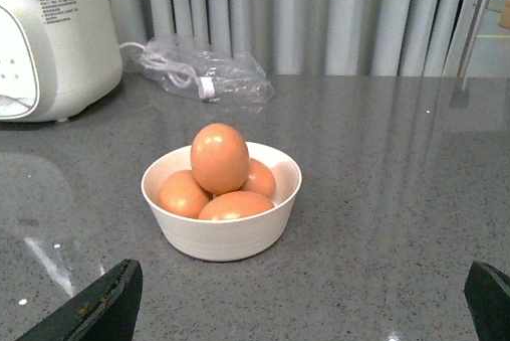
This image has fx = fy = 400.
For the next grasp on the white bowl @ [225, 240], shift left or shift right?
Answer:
left
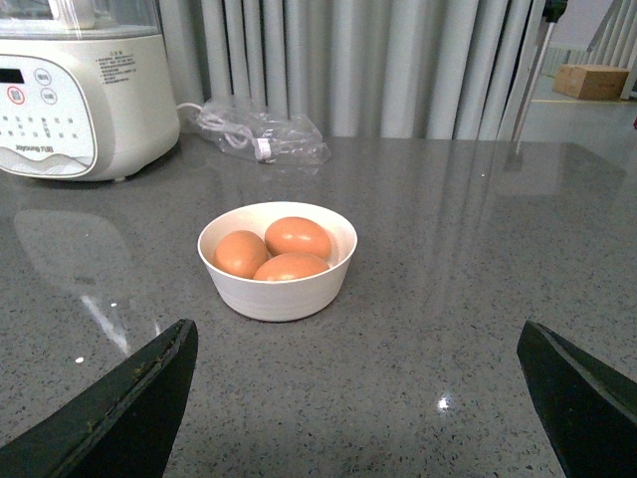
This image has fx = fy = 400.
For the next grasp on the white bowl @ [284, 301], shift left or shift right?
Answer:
left
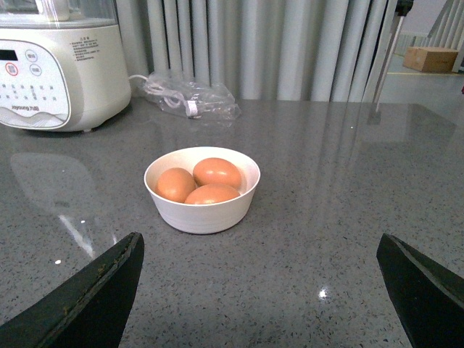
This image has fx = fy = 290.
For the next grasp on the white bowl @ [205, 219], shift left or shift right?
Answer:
left
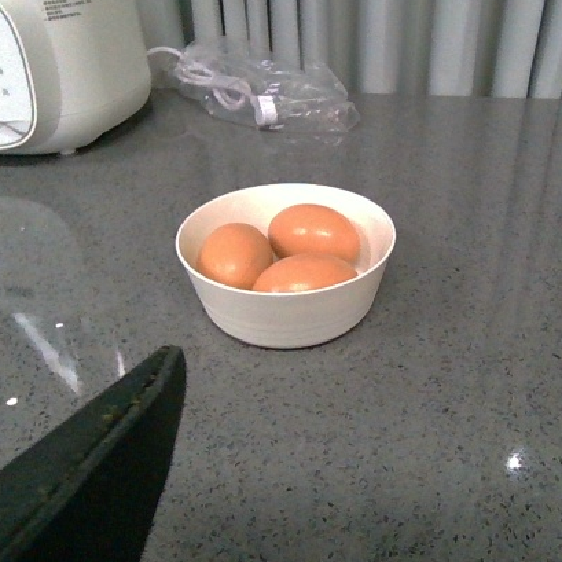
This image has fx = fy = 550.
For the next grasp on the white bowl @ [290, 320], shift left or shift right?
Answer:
left
